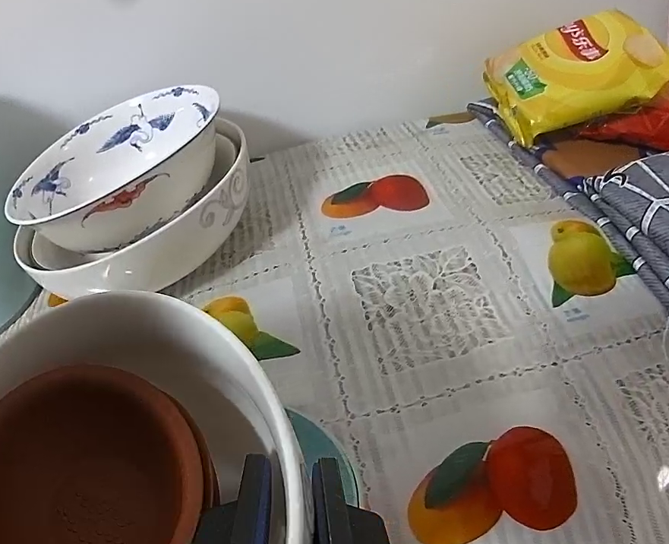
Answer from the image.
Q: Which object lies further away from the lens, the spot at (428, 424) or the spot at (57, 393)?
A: the spot at (428, 424)
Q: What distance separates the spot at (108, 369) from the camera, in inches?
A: 4.6 inches
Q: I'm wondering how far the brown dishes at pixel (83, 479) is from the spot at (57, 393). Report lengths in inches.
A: 1.0 inches
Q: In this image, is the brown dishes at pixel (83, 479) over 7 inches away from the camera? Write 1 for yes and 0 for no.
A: 0
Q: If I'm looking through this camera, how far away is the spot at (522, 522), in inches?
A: 7.0 inches
